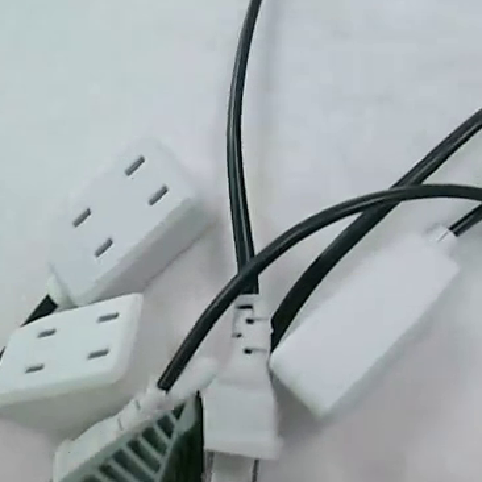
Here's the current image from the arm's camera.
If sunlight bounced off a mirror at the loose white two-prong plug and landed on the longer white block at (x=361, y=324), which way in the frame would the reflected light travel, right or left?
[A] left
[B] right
B
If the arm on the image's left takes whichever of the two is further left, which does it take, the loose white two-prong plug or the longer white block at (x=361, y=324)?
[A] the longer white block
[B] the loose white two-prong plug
B
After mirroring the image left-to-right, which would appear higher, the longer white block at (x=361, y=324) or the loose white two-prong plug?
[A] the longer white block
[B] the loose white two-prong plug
A
